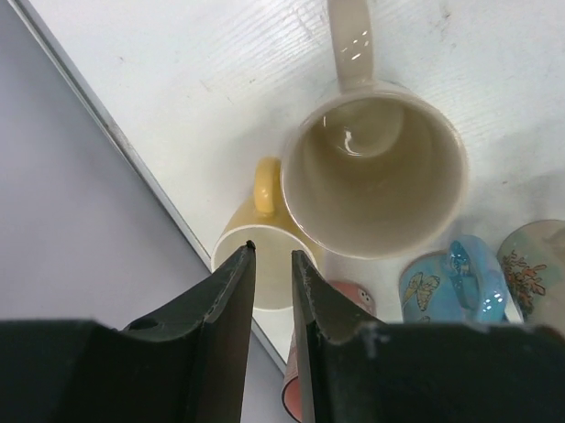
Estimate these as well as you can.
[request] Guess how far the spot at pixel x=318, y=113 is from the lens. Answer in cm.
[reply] Approximately 17.4 centimetres.
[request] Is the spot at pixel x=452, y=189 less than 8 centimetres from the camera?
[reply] No.
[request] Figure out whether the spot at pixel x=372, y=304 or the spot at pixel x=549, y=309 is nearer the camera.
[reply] The spot at pixel x=549, y=309.
